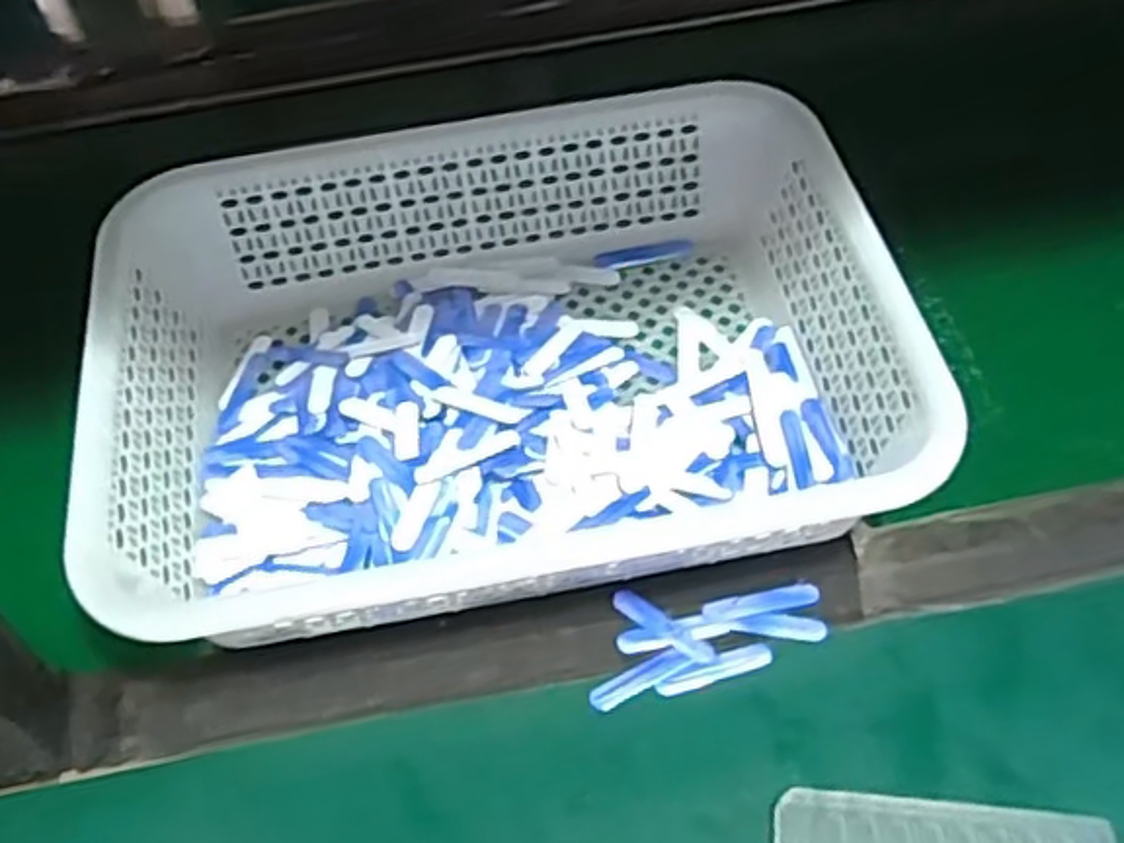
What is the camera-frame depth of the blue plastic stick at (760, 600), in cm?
47.9
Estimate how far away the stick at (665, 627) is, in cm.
47.4
